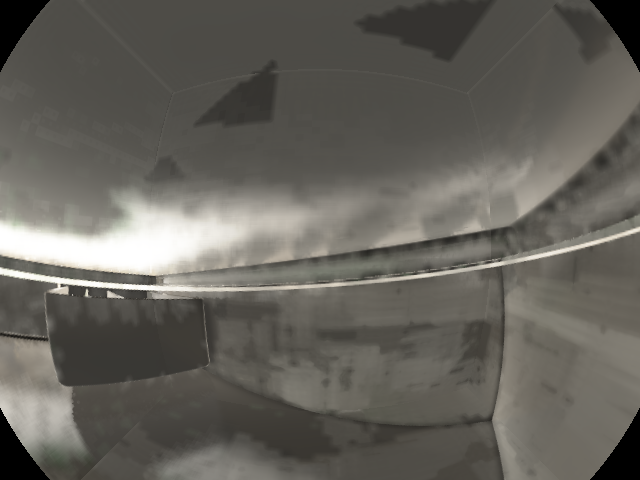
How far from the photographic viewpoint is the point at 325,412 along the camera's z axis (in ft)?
0.433

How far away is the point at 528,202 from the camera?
0.061m

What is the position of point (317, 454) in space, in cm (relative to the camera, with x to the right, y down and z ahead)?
(-0.1, 12.7, 8.4)

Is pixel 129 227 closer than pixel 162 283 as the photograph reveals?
Yes

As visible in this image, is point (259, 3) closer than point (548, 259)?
Yes

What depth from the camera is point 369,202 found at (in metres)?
0.061

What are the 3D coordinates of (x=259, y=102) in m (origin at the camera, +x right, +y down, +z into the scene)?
(-0.007, -0.017, 0.023)

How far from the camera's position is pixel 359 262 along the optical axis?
16.0 cm

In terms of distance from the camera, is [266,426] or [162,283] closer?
[266,426]

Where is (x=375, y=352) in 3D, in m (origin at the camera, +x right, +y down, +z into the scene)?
(0.036, 0.072, 0.124)

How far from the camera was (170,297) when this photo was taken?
0.256 m

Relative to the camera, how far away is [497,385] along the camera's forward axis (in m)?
0.080

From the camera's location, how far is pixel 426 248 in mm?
137

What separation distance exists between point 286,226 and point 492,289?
117 millimetres

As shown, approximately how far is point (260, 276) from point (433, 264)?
156 millimetres

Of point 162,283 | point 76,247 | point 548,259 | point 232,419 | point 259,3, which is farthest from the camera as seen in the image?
point 162,283

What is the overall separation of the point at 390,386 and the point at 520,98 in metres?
0.152

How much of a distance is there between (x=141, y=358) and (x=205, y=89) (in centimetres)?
22.1

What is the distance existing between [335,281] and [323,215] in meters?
0.086

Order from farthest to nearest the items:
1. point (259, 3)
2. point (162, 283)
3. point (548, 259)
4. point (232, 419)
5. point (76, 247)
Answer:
point (162, 283)
point (232, 419)
point (76, 247)
point (548, 259)
point (259, 3)

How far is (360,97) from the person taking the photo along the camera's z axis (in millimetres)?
23

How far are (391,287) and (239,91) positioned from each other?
0.128m

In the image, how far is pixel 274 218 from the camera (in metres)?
0.070
